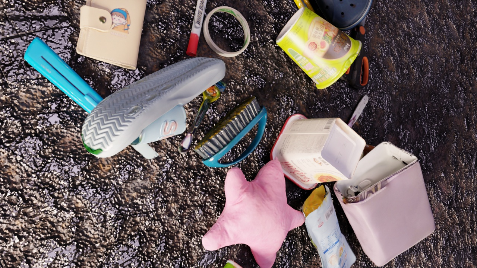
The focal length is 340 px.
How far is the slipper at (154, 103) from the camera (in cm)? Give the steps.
Edge pixels: (87, 150), (217, 58)
True span parallel to the image plane ≈ 22.5 cm
Span in the image = √((217 - 87)² + (150 - 58)²) = 159 px
Distance from the camera = focal length × true span / span in the image = 340 × 22.5 / 159 = 48.1 cm
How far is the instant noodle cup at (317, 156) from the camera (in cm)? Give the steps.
Edge pixels: (270, 151), (363, 151)
True span parallel to the image plane ≈ 15.9 cm
Span in the image = 363 - 270 = 93 px
Distance from the camera = focal length × true span / span in the image = 340 × 15.9 / 93 = 58.1 cm
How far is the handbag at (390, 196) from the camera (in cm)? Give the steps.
Edge pixels: (365, 155), (411, 247)
True span parallel to the image plane ≈ 19.3 cm
Span in the image = √((411 - 365)² + (247 - 155)²) = 103 px
Distance from the camera = focal length × true span / span in the image = 340 × 19.3 / 103 = 63.7 cm
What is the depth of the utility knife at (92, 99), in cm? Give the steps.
Edge pixels: (29, 46), (149, 159)
True span parallel to the image plane ≈ 23.1 cm
Span in the image = √((149 - 29)² + (159 - 46)²) = 165 px
Distance from the camera = focal length × true span / span in the image = 340 × 23.1 / 165 = 47.6 cm
